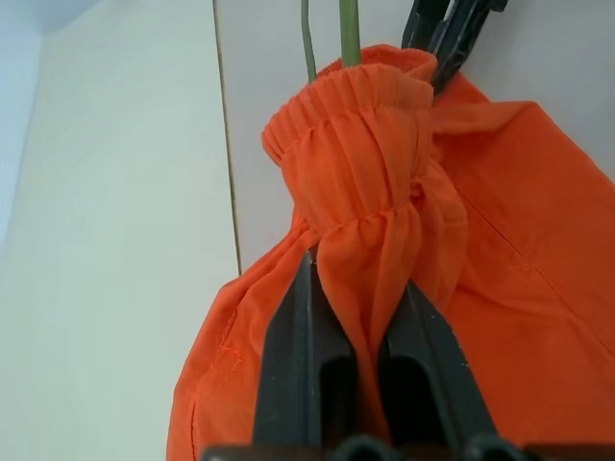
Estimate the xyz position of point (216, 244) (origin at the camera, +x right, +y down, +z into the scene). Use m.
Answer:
(-0.088, 0.014, 0.369)

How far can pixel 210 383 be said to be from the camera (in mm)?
114

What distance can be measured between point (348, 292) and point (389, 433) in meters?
0.025

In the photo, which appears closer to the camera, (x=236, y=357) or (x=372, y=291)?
(x=372, y=291)

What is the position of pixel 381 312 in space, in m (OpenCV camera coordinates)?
(0.013, 0.015, 0.068)

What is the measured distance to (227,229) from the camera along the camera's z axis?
1.210 feet

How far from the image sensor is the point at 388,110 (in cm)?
7.5

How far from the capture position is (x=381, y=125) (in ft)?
0.241

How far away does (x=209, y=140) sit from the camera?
0.425 meters

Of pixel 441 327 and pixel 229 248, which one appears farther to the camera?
pixel 229 248

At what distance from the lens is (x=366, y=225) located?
0.072 m

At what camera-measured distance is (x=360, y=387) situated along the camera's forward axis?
66 millimetres

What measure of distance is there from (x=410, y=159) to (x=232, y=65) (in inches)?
16.91

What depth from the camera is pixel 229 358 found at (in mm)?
115

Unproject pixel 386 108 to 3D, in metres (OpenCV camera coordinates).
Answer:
(0.016, -0.025, 0.076)

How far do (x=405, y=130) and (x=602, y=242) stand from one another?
0.166m

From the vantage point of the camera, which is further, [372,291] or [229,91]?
[229,91]

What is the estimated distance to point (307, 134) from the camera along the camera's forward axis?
0.076 meters

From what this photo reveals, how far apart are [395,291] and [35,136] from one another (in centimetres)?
78.3

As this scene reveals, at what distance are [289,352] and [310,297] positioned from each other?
1.1 centimetres

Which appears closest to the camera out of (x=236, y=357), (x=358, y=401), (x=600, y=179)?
(x=358, y=401)

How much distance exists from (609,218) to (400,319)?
0.184 meters

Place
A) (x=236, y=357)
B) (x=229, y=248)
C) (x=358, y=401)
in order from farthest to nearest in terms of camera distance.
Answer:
(x=229, y=248), (x=236, y=357), (x=358, y=401)
